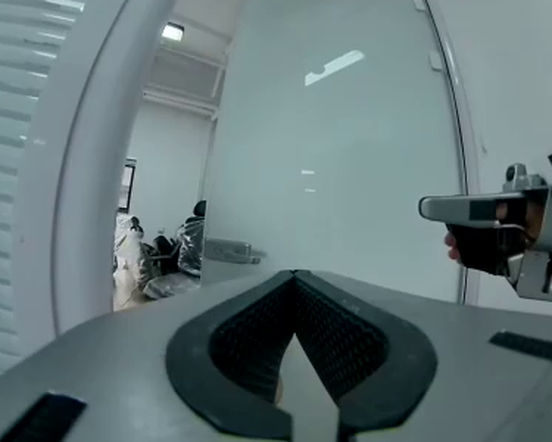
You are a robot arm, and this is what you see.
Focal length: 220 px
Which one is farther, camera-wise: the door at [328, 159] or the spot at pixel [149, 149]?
The spot at pixel [149, 149]
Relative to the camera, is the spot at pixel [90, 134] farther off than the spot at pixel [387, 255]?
No
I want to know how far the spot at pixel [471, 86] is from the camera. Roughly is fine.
Around 26 inches
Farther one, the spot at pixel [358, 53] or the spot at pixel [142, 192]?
The spot at pixel [142, 192]
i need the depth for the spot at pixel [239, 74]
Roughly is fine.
Around 30 inches
